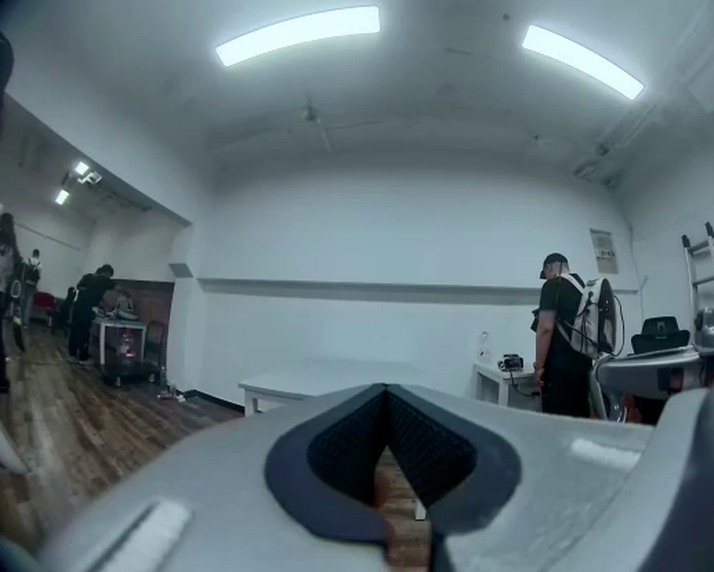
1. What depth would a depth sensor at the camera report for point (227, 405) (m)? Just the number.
1.99
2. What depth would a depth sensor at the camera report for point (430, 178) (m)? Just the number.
1.83
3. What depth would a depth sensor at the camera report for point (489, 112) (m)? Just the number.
1.30
